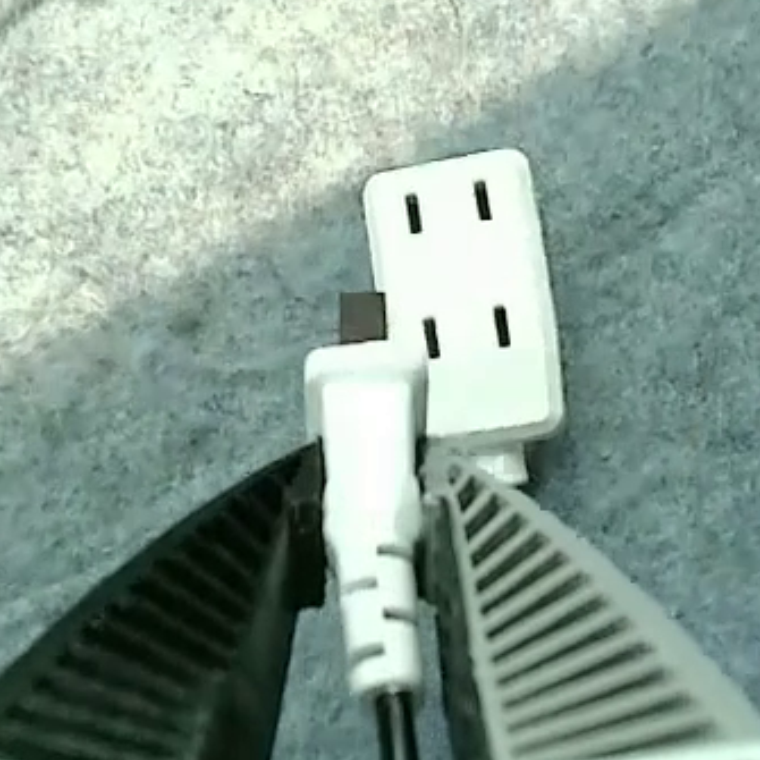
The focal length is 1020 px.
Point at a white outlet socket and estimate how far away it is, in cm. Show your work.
Pixel: (461, 296)
Edge pixels: (440, 162), (492, 448)
Span in pixels = sqrt((492 - 440)**2 + (448 - 162)**2) = 291 px
True span ~ 5.0 cm
Depth = focal length * true span / span in pixels = 1020 * 5.0 / 291 = 17.5 cm
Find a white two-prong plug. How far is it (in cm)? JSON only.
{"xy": [368, 468], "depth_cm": 12.3}
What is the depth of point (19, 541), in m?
0.177
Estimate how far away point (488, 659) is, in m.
0.091
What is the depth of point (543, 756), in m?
0.080
